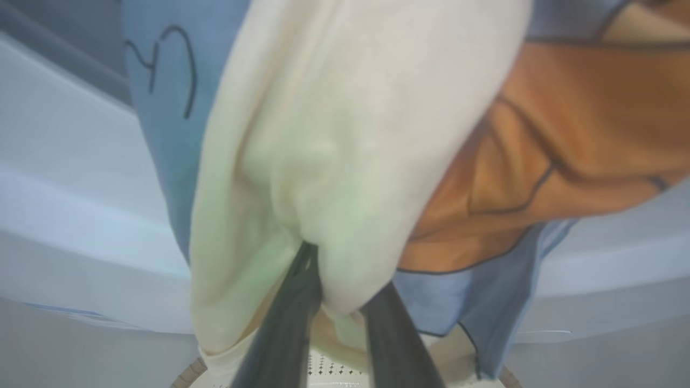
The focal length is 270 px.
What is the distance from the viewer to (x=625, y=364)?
32.3cm

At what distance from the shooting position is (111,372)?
0.293m

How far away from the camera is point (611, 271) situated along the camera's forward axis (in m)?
0.132

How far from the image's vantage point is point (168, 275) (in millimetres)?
135

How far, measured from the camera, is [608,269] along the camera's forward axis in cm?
13.2

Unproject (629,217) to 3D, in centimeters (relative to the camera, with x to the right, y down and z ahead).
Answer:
(12.5, 1.4, 11.0)

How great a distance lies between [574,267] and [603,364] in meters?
0.342

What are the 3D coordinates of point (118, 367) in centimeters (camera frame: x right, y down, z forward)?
(-27.1, 21.6, 29.7)

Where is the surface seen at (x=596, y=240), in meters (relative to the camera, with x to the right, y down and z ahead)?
(0.122, 0.026, 0.124)

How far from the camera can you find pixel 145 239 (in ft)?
0.401

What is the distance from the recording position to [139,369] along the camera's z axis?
0.978 ft

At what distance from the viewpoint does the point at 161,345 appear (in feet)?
1.039

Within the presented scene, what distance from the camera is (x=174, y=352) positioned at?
314mm
